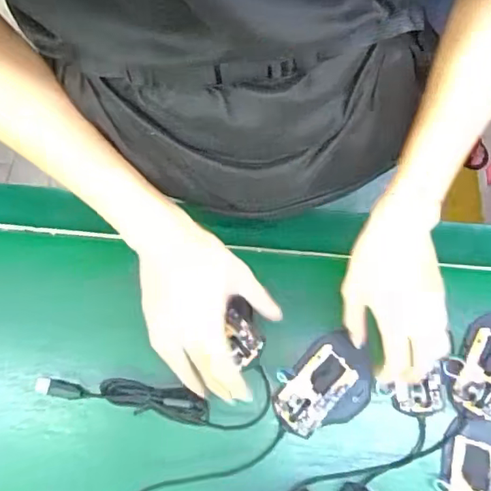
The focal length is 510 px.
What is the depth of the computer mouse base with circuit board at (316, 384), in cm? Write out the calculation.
Edge pixels: (283, 427), (363, 350)
Actual size ≈ 10.8 cm
Size in the image = sqrt((363 - 283)^2 + (427 - 350)^2) = 111 px
Distance from the camera = focal length * actual size / size in the image = 510 * 10.8 / 111 = 49.6 cm
